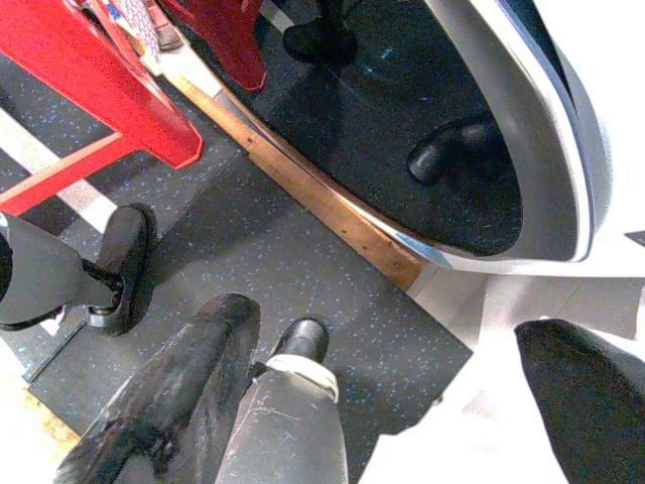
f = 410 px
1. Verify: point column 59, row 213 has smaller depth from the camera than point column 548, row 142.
no
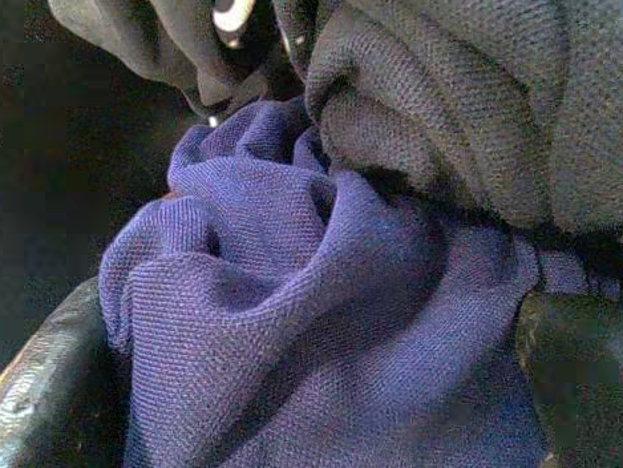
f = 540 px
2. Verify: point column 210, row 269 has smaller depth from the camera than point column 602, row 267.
yes
